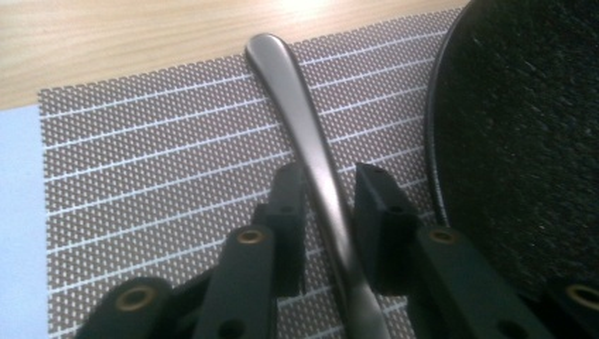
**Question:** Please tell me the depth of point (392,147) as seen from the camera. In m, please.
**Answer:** Its depth is about 0.121 metres.

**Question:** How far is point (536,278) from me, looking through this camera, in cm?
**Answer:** 9.4 centimetres.

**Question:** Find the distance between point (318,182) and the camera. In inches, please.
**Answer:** Depth: 3.7 inches.

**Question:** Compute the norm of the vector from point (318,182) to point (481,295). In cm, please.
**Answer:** They're about 5.2 centimetres apart.

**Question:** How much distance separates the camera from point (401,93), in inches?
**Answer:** Close to 5.1 inches.

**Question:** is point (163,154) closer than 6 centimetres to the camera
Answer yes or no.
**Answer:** No.

